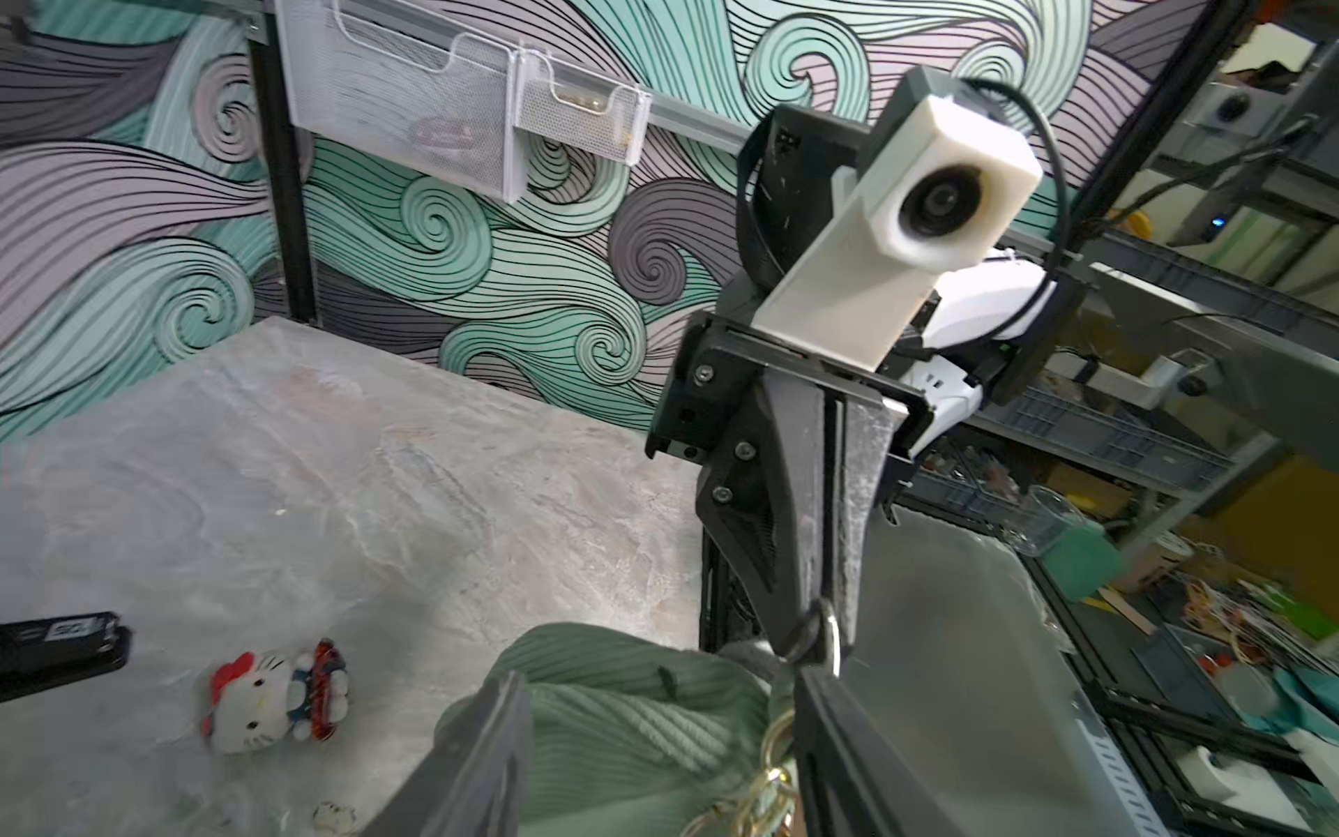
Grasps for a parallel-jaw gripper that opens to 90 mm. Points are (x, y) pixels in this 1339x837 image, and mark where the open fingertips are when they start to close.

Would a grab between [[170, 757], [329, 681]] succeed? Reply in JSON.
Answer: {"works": false, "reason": "finger_hits_object"}

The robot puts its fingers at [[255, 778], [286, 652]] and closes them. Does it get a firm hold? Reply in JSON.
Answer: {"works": true}

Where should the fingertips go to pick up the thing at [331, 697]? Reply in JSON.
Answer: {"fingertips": [[202, 738], [352, 670]]}

